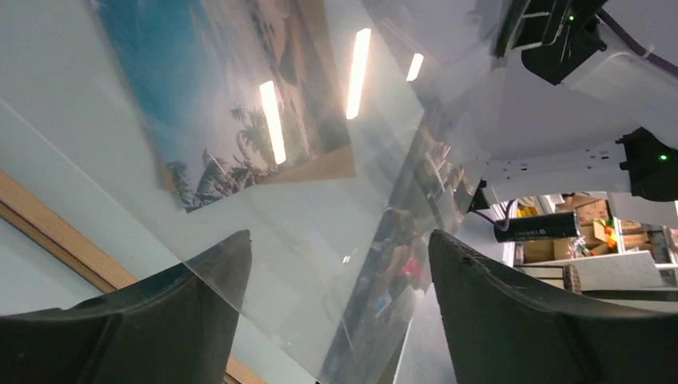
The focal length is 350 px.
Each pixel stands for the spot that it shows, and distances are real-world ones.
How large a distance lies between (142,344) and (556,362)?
0.078 metres

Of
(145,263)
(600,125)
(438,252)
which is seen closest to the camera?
(438,252)

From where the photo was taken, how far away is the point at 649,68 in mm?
366

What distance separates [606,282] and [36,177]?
436.6cm

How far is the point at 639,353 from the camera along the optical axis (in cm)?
4.7

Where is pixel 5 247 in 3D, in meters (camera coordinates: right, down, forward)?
(-0.248, 0.041, 0.252)

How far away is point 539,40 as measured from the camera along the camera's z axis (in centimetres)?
28.6

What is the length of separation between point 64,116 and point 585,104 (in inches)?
35.44

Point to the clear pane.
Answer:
[280, 208]

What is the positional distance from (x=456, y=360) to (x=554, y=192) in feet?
1.721

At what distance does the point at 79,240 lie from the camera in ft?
0.888

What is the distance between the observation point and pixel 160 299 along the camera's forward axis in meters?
0.076

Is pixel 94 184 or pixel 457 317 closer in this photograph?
pixel 457 317

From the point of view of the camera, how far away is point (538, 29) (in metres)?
0.281

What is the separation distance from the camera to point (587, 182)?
1.661 feet

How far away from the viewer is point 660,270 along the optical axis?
10.317 ft

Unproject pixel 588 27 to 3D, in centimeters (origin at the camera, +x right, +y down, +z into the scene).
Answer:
(25.7, -17.2, 35.5)

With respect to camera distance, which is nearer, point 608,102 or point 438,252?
point 438,252
